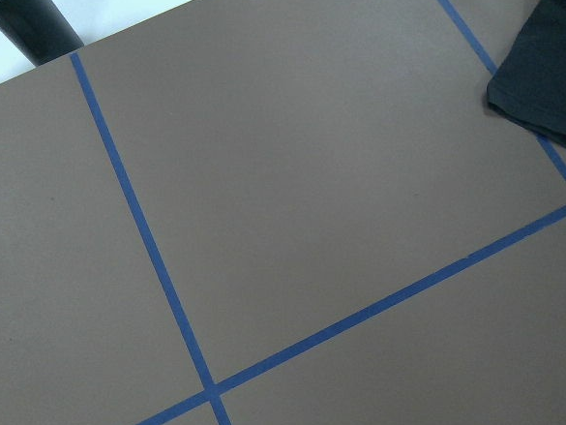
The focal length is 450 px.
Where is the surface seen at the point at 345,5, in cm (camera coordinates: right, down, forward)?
(7.1, -23.5, 51.5)

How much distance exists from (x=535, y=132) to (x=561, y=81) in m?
0.067

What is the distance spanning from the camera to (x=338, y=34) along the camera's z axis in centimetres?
50.5

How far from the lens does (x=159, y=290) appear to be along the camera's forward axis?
43.7 cm

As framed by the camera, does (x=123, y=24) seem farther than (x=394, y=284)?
Yes

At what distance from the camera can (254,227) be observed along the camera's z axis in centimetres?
45.0

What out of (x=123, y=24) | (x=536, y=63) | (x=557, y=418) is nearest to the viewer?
(x=557, y=418)

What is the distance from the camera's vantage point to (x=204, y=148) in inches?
18.74

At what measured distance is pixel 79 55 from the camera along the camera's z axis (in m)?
0.516

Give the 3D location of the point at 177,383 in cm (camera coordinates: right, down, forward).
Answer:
(-9.7, 15.8, 41.2)

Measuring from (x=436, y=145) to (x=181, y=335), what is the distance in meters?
0.317

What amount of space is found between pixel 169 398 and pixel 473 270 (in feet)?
1.010

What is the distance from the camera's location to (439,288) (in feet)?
1.388

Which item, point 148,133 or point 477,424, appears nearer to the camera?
point 477,424

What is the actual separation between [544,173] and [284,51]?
0.983ft

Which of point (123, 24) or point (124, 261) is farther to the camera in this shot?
point (123, 24)

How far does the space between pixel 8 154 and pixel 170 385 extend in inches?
11.90

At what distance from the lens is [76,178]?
47.5cm

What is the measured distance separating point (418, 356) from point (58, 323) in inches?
13.46

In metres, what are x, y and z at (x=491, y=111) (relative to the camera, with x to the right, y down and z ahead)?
(0.218, -0.105, 0.470)

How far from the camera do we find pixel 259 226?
0.450m

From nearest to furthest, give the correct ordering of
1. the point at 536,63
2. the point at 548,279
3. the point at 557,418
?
the point at 557,418, the point at 548,279, the point at 536,63

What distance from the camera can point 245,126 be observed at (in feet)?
1.577
